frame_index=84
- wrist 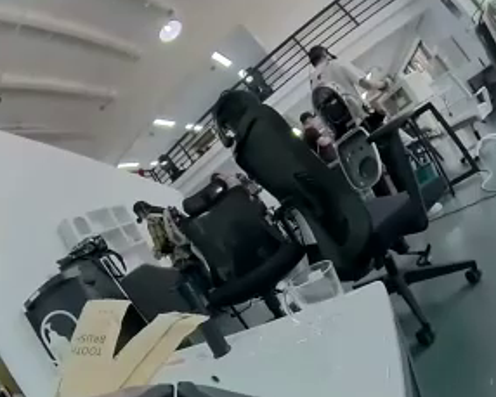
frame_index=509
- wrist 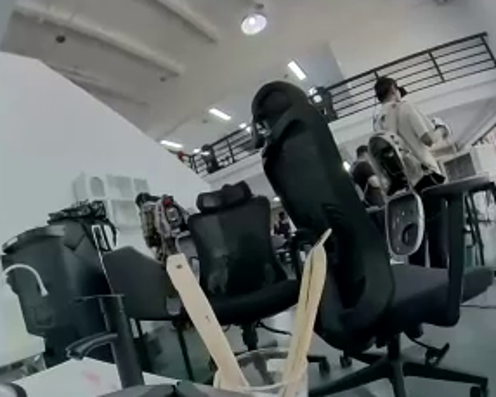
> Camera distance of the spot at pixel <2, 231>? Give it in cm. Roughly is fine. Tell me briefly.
The depth of the spot at pixel <2, 231> is 124 centimetres.
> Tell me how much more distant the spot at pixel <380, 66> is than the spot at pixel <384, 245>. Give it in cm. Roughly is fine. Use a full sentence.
The depth of the spot at pixel <380, 66> exceeds that of the spot at pixel <384, 245> by 454 centimetres.
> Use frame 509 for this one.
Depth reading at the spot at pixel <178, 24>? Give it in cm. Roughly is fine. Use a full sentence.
The distance between the camera and the spot at pixel <178, 24> comes out to 530 centimetres.
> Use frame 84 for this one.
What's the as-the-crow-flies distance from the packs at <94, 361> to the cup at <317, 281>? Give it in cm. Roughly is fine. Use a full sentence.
Going straight from the packs at <94, 361> to the cup at <317, 281> covers 35 centimetres.
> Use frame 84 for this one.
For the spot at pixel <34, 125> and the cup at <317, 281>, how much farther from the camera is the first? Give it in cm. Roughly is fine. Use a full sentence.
How much farther the spot at pixel <34, 125> is than the cup at <317, 281> from the camera: 447 centimetres.
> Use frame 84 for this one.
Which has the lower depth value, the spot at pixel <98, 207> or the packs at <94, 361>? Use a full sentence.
Of the spot at pixel <98, 207> and the packs at <94, 361>, the shallower in depth is the packs at <94, 361>.
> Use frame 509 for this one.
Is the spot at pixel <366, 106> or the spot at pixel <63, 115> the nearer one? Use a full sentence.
Between the spot at pixel <366, 106> and the spot at pixel <63, 115>, the lens is nearest to the spot at pixel <63, 115>.
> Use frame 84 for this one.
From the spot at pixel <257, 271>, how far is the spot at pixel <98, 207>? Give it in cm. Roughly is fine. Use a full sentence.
A string stretched from the spot at pixel <257, 271> to the spot at pixel <98, 207> would measure 264 centimetres.
